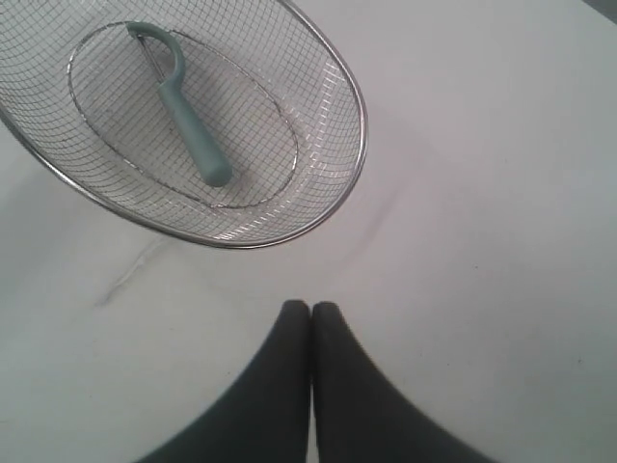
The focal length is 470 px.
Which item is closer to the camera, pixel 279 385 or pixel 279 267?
pixel 279 385

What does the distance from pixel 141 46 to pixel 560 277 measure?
42.3 centimetres

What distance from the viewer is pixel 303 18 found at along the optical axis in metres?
0.38

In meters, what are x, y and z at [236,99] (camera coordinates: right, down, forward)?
(-0.064, -0.100, 0.426)

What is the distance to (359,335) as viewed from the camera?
0.39 metres

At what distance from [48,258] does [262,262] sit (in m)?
0.17

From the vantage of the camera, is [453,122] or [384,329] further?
[453,122]

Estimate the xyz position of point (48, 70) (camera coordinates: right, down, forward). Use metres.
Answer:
(-0.219, -0.119, 0.406)

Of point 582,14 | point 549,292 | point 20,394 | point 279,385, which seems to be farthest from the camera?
point 582,14

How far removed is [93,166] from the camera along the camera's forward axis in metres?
0.39

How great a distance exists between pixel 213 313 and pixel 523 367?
0.846ft

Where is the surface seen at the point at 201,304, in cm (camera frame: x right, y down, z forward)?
(-8.5, 7.4, 37.7)

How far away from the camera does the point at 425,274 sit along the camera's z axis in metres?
0.41

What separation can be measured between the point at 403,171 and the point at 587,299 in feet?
0.64

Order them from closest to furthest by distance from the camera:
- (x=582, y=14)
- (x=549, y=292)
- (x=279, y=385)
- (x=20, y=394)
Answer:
(x=279, y=385)
(x=20, y=394)
(x=549, y=292)
(x=582, y=14)

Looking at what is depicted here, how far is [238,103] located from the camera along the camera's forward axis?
1.394 ft

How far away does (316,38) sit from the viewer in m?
0.38

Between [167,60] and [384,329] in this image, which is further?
[167,60]

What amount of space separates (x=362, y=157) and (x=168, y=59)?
20.5 centimetres

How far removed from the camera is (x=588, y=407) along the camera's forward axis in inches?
15.56

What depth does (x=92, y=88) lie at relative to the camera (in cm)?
41.1

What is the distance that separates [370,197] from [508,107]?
17.0cm

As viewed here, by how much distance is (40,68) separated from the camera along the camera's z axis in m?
0.40
